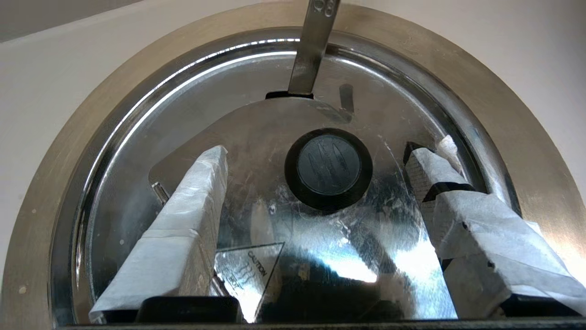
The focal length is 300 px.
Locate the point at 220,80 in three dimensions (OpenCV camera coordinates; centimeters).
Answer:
(-4.8, -5.5, 19.0)

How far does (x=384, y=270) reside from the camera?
0.142m

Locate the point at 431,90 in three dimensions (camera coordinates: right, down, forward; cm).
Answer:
(8.0, -4.4, 17.3)

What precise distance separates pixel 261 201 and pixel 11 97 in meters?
0.191

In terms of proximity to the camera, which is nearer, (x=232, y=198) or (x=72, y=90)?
(x=232, y=198)

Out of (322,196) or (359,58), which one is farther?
(359,58)

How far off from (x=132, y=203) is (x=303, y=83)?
0.122m

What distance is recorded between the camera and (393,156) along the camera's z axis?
0.163 meters

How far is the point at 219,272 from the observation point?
0.499ft

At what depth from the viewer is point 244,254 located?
15.3cm

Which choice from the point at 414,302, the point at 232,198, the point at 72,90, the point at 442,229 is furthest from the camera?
the point at 72,90

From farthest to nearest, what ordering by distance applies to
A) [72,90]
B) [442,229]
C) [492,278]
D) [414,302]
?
[72,90] → [414,302] → [442,229] → [492,278]

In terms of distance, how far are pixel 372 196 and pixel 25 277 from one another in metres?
0.189

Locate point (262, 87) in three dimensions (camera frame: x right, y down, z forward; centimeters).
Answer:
(-2.1, -4.9, 18.7)

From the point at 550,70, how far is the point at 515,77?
0.068ft

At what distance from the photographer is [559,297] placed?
0.059m

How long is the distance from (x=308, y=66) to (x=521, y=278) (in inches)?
5.62

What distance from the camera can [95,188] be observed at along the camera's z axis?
0.561 feet

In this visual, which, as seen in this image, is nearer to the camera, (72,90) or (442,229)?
(442,229)

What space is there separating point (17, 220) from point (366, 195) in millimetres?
197

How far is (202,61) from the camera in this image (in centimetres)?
19.0

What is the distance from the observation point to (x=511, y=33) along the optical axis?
0.616 feet

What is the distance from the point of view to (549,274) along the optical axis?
0.207ft
